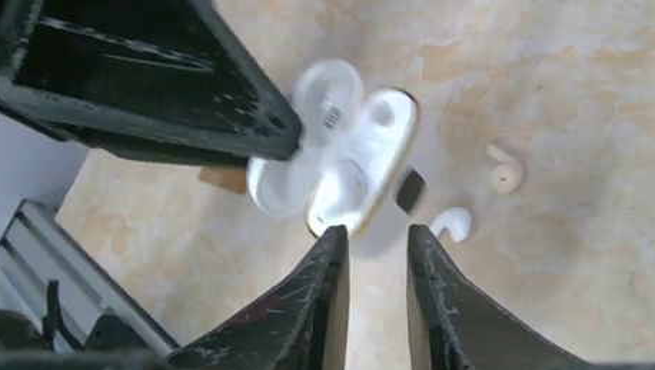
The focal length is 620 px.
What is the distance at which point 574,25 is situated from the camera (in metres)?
0.323

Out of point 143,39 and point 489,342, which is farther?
point 143,39

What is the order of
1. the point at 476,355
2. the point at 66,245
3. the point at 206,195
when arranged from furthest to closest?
the point at 66,245 > the point at 206,195 > the point at 476,355

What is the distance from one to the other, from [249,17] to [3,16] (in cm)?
34.2

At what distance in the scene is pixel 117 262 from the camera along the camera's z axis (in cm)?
51.5

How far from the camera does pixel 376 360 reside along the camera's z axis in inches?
13.40

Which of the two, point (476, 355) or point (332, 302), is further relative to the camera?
point (332, 302)

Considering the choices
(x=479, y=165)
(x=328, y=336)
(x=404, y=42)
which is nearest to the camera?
(x=328, y=336)

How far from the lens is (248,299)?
1.364ft

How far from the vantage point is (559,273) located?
0.952 feet

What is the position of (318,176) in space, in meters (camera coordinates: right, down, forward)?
(-0.002, -0.003, 0.187)

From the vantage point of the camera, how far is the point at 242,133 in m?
0.180

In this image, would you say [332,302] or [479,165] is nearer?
[332,302]

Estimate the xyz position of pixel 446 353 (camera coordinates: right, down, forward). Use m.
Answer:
(0.015, 0.022, 0.079)

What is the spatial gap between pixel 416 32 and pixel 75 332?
359 mm

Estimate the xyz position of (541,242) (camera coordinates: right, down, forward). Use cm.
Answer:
(10.7, 2.9, 30.1)

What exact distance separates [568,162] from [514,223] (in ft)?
0.137

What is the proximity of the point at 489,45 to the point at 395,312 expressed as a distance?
163mm

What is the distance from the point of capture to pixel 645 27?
0.974ft

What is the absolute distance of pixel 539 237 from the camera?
302 mm

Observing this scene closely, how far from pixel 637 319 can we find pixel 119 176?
434mm

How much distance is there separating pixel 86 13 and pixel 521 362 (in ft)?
0.546

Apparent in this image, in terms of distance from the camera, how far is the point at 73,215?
1.903 ft
